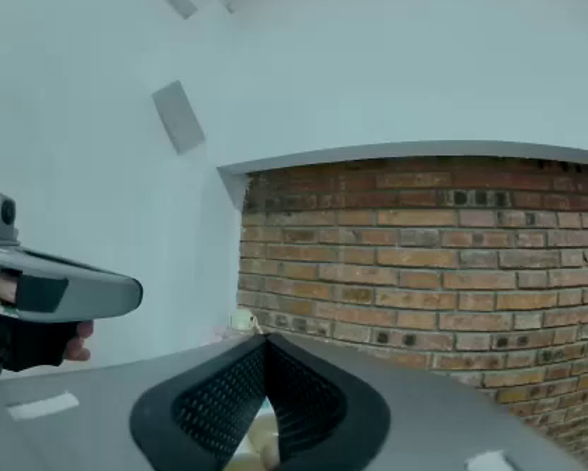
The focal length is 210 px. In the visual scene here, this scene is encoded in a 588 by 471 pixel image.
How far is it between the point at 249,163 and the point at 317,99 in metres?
0.287

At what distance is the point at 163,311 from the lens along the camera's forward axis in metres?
0.505

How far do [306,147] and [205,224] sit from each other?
1.270ft

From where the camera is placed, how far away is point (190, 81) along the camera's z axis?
1.804 ft

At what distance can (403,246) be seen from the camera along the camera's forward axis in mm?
598

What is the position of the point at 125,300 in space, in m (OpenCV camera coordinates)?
(-0.107, 0.043, 0.109)

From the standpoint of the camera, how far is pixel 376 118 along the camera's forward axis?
51.2 cm

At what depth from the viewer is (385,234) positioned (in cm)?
62.0

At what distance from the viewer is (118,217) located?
494 millimetres

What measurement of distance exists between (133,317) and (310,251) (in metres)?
0.543

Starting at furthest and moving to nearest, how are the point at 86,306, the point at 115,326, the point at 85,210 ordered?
1. the point at 85,210
2. the point at 115,326
3. the point at 86,306

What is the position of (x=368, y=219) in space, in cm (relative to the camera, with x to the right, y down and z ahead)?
(22.8, -4.7, 64.1)

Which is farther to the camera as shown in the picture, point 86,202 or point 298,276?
point 298,276

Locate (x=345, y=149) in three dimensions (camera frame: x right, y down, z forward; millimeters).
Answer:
(143, -233, 551)

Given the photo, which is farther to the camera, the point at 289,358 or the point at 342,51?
the point at 342,51

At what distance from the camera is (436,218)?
57.2cm

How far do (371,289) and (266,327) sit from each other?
0.376 metres

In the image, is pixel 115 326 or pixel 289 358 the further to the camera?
pixel 115 326

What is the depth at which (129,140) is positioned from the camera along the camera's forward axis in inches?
20.09

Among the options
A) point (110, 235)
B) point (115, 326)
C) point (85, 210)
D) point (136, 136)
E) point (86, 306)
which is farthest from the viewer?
point (136, 136)

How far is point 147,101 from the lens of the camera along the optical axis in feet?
1.795

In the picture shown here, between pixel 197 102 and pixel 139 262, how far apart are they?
54.8cm

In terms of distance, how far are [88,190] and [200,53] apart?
631 millimetres
